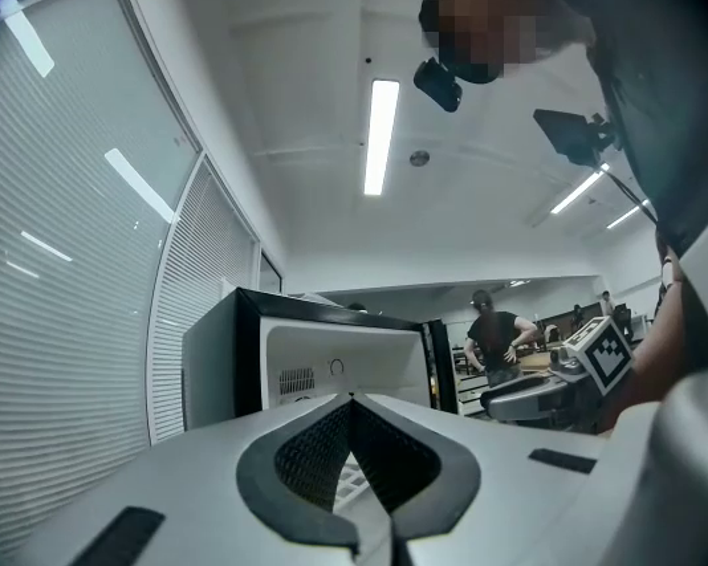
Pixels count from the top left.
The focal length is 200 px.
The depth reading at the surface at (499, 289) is 13.8 ft.
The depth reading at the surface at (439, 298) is 13.8 ft.
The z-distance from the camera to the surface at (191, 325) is 2.8 ft.
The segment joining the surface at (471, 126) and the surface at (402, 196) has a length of 4.6 ft.
